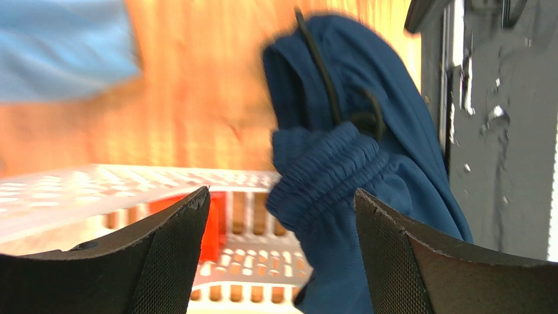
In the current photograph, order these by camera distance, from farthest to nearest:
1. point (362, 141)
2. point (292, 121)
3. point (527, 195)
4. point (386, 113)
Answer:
point (527, 195)
point (292, 121)
point (386, 113)
point (362, 141)

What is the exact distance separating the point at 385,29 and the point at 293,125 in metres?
0.15

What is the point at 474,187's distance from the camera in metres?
0.32

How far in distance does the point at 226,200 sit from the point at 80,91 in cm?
17.2

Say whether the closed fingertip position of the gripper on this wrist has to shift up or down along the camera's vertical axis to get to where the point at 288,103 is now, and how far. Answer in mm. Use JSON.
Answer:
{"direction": "up", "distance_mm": 77}

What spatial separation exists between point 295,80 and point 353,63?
58 mm

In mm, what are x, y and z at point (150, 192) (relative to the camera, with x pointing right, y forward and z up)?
(-91, 193, -23)

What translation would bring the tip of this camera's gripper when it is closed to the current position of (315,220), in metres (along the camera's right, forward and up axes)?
(0.021, 0.026, -0.019)

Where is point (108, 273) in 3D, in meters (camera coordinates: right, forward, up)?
(-0.040, 0.064, -0.026)

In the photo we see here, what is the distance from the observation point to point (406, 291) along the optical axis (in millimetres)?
87

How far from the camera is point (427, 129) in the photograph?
30.2 centimetres

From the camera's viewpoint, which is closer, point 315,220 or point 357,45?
point 315,220

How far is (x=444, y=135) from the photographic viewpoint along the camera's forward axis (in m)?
0.32

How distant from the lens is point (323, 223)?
173 millimetres

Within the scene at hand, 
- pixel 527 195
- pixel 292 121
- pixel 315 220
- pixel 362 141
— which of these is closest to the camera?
pixel 315 220

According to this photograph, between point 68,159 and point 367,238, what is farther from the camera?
point 68,159

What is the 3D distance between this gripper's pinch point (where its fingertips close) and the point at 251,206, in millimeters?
175

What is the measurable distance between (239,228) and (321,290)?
160 mm

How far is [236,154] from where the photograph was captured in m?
0.32

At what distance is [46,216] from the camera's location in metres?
0.13

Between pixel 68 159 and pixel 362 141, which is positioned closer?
pixel 362 141

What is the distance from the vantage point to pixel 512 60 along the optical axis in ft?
1.00

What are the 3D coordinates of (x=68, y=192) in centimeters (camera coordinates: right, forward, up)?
(-13.6, 17.7, -2.1)

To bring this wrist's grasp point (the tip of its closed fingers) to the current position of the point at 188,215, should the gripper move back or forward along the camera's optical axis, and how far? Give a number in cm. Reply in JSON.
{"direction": "back", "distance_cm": 3.3}

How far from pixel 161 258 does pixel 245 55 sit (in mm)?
260

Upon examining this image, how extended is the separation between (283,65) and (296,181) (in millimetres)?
144

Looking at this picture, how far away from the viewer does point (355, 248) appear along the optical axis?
166 mm
